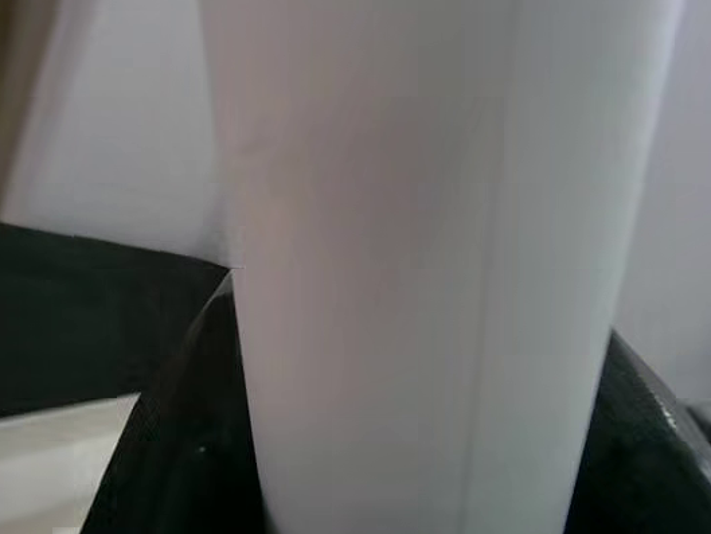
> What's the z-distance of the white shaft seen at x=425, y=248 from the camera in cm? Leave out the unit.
5.2
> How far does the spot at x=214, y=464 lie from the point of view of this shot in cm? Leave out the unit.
5.7
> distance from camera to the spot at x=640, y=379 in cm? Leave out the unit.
6.2
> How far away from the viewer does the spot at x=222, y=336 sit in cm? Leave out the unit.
6.5
